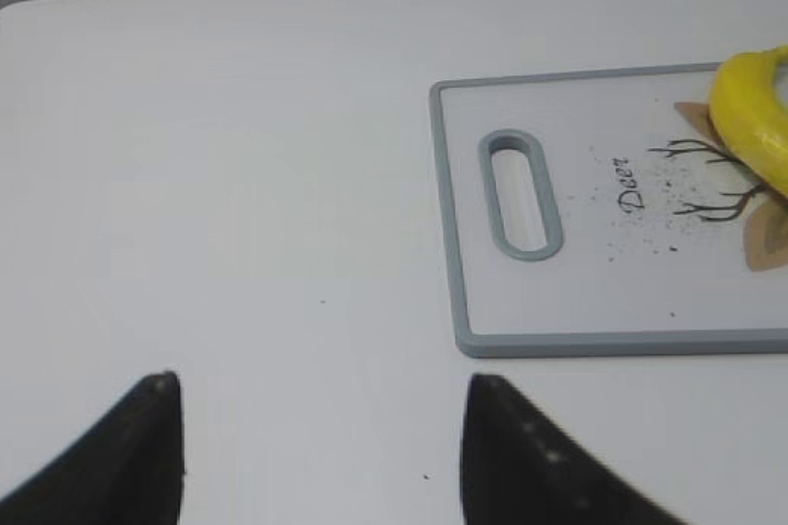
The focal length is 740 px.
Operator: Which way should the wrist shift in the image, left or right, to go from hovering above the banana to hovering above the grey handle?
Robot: Left
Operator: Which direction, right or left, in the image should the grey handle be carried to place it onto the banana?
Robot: Right
